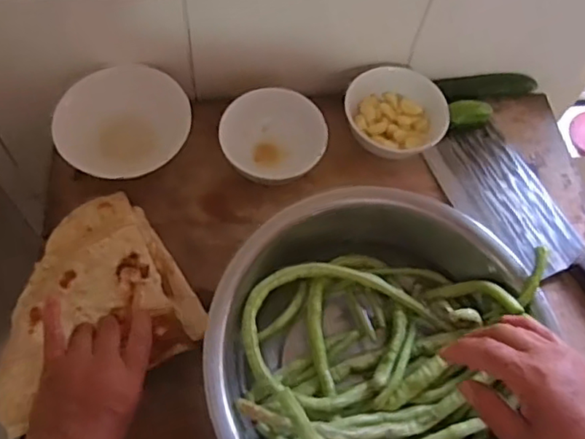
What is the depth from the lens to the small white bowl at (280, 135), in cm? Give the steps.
Edges: (218, 135), (328, 135)
Actual span across the view ≈ 11.8 cm
Span in the image = 328 − 218 = 110 px
Focal length ≈ 580 px
Depth = focal length × actual span ÷ span in the image = 580 × 11.8 ÷ 110 = 62.2 cm
